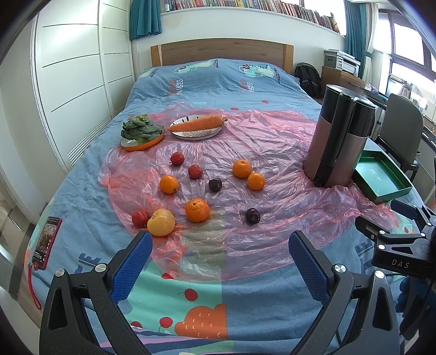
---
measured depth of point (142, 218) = 291 mm.
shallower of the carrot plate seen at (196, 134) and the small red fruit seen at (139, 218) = The small red fruit.
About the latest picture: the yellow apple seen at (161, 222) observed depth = 273 mm.
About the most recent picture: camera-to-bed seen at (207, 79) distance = 1053 mm.
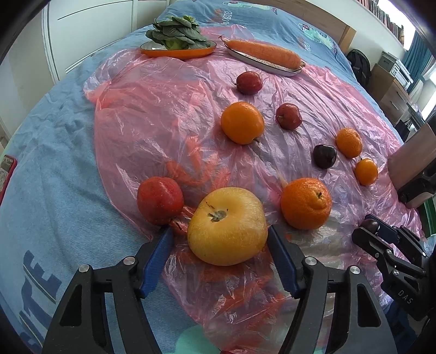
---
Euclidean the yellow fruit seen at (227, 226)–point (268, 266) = 50 mm.
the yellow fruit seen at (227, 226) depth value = 86 mm.
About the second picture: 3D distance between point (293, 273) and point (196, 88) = 188 mm.
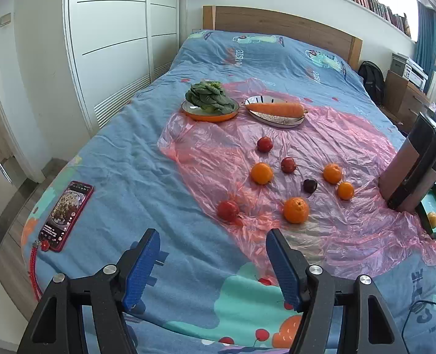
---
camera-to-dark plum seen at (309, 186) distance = 334 mm.
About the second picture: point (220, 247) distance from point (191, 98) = 144 mm.
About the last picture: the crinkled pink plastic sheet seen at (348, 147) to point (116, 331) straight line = 586 mm.
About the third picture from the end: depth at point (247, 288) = 206 mm.
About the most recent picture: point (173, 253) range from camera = 250 mm.
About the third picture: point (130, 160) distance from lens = 384 mm.
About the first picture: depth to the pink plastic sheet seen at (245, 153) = 440 mm.
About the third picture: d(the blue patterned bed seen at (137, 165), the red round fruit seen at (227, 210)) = 218 mm.
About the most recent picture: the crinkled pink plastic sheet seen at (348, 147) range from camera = 439 mm.
